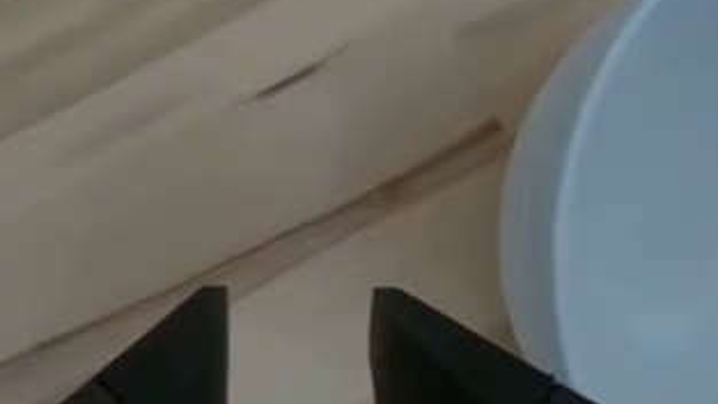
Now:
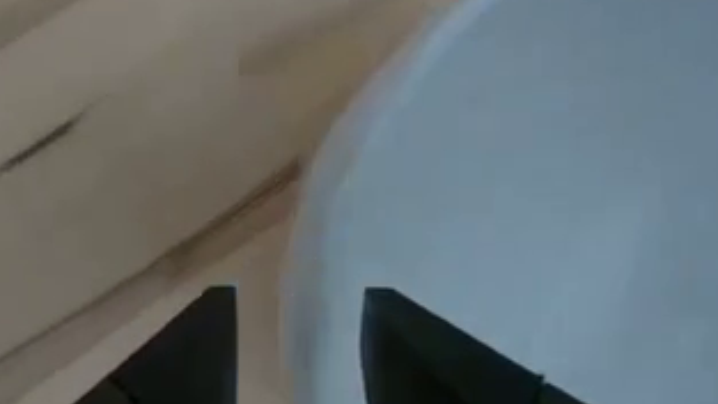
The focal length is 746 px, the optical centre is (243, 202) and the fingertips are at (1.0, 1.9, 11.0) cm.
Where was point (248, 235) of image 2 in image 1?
[463, 171]
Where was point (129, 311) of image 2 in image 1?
[343, 232]
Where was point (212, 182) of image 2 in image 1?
[427, 128]
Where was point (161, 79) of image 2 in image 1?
[392, 40]
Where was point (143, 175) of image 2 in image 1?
[369, 117]
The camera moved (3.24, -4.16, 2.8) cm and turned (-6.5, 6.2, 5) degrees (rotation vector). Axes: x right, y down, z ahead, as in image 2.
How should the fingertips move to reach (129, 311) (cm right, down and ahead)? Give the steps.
In image 1: (343, 232)
Lens distortion: small
Corrected for the turn = (343, 232) rotated by (6.5, -6.2, -5) degrees = (260, 142)
Shift in y = 142 − 311 = -169 px
Pixels from centre = 142 − 202 = -60 px
Depth = (focal length × move down − pixels from centre × move ahead) / shift = (746 × (-4.16) − (-60) × 2.8) / (-169) = (-3103.36 − (-168)) / (-169) = -2935.36 / (-169) = 17.4 cm
Right of the camera = (x − centre x) × depth / focal length = (129 − 243) × 17.4 / 746 = -2.7 cm
Down from the camera = (y − centre y) × depth / focal length = (311 − 202) × 17.4 / 746 = 2.5 cm
Offset = (right, down, depth) − fingertips = (-2.7, 2.5, 17.4) − (1.0, 1.9, 11.0) = (-3.7, 0.6, 6.4) cm
Would the fingertips close on that exact spot? no
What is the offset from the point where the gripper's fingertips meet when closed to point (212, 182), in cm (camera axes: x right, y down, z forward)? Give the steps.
In image 1: (427, 128)
Lens distortion: small
Corrected for the turn = (427, 128) rotated by (6.5, -6.2, -5) degrees = (335, 31)
Shift in y = 31 − 182 = -151 px
Pixels from centre = 31 − 202 = -171 px
Depth = (focal length × move down − pixels from centre × move ahead) / shift = (746 × (-4.16) − (-171) × 2.8) / (-151) = (-3103.36 − (-478.8)) / (-151) = -2624.56 / (-151) = 17.4 cm
Right of the camera = (x − centre x) × depth / focal length = (212 − 243) × 17.4 / 746 = -0.7 cm
Down from the camera = (y − centre y) × depth / focal length = (182 − 202) × 17.4 / 746 = -0.5 cm
Offset = (right, down, depth) − fingertips = (-0.7, -0.5, 17.4) − (1.0, 1.9, 11.0) = (-1.7, -2.4, 6.4) cm
Would the fingertips close on that exact spot? no
